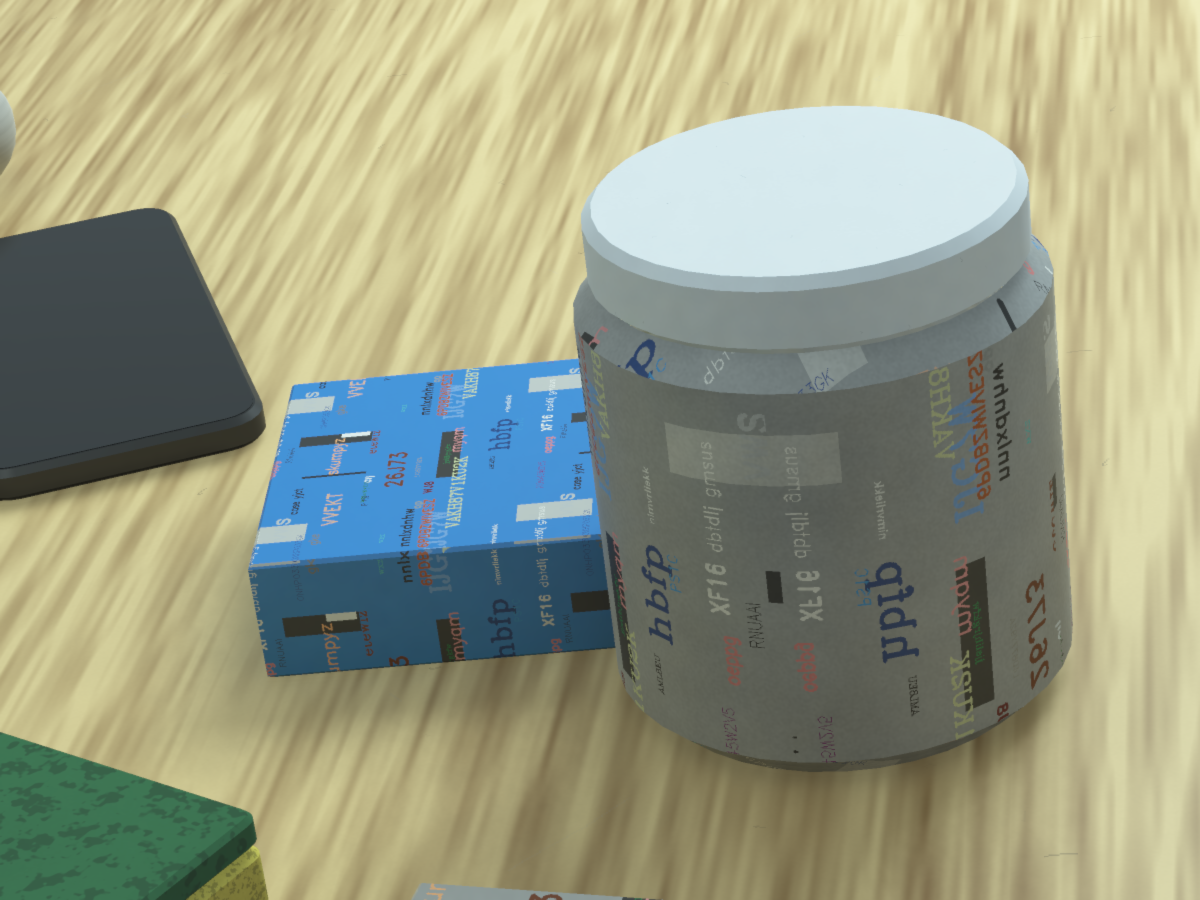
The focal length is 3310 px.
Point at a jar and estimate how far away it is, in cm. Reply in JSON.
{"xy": [826, 435], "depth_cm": 57.9}
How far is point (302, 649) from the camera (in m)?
0.668
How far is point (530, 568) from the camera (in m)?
0.659
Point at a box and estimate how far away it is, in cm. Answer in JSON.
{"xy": [431, 522], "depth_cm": 66.8}
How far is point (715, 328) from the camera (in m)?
0.578
